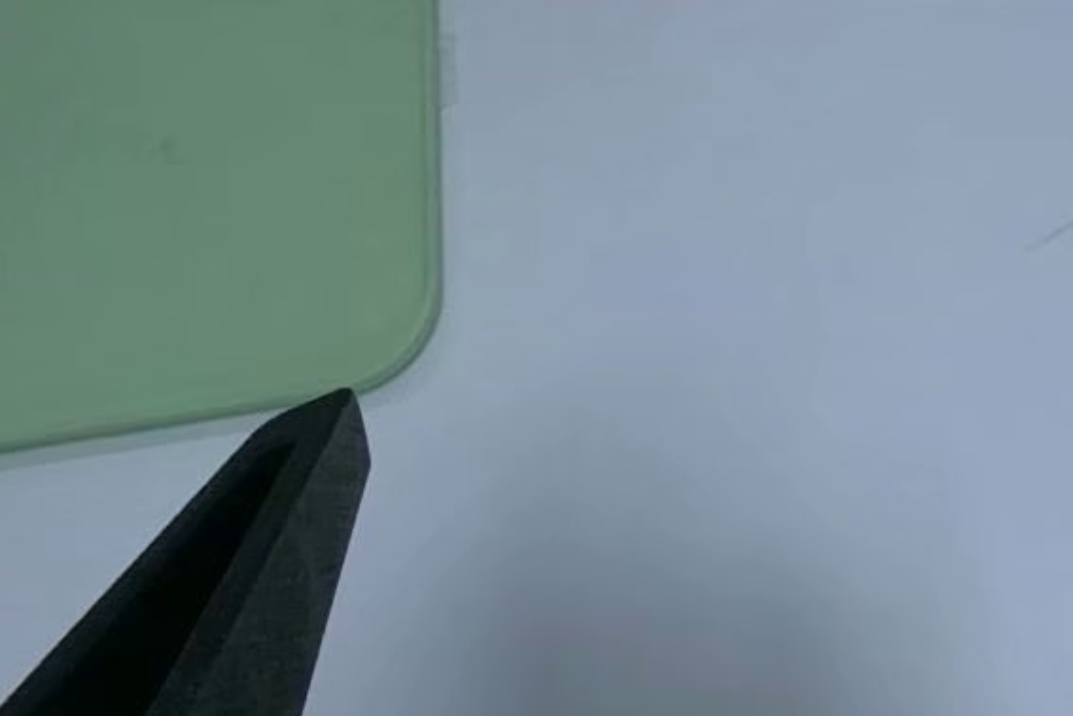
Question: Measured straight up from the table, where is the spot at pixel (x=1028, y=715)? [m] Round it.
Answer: about 0.00 meters

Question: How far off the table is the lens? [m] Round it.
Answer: about 0.35 meters

